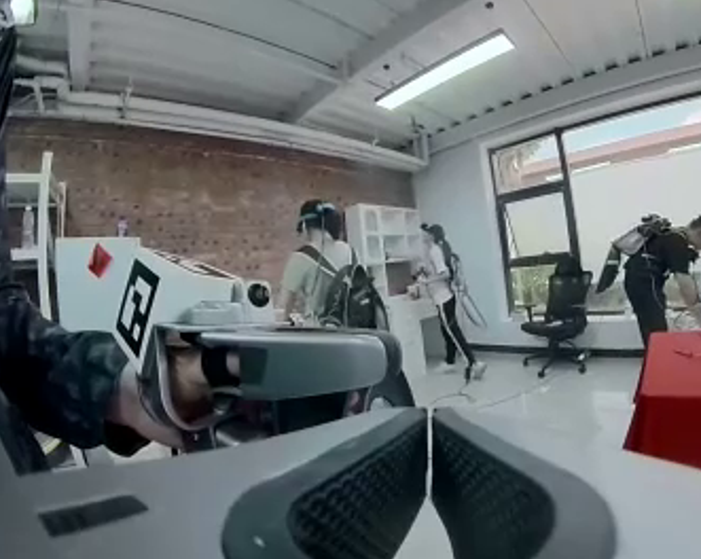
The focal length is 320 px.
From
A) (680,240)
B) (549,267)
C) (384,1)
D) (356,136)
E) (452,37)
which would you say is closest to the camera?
(680,240)

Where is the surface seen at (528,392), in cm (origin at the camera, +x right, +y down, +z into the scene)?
(152.5, 105.1, 249.0)

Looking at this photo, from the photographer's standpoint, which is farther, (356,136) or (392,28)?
(356,136)

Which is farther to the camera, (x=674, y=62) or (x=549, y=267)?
(x=549, y=267)

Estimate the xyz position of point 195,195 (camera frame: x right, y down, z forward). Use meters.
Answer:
(-1.480, -0.754, 2.957)

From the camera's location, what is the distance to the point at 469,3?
1520mm

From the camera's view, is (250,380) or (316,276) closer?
(250,380)

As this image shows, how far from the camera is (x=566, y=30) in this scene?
5.851ft

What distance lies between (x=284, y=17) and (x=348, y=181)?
2.18 metres

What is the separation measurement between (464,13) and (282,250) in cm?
273.2

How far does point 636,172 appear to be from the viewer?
2.50 metres

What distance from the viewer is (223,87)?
9.365 ft

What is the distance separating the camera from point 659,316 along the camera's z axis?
1.64m

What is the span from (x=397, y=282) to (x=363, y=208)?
1.16 m

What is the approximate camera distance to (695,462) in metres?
0.46

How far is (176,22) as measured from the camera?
6.149 feet

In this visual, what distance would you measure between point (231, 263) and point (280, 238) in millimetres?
582

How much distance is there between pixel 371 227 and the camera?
3.76m

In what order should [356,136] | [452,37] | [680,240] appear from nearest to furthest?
[680,240] → [452,37] → [356,136]

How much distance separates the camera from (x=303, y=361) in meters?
0.17

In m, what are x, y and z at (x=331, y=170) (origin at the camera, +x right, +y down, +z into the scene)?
(-0.263, -1.319, 3.833)

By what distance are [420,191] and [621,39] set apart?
3.27 m

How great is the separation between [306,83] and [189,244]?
1.86 meters
